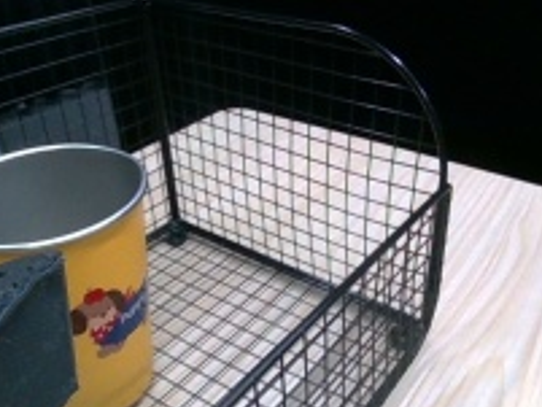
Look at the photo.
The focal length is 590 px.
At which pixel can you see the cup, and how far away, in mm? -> (111, 305), 246 millimeters
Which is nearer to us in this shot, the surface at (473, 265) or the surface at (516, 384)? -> The surface at (516, 384)
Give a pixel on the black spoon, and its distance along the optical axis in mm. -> I'd need a view that shows the black spoon, and this one doesn't.
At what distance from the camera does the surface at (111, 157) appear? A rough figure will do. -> About 275 millimeters
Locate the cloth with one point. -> This photo doesn't show any cloth.
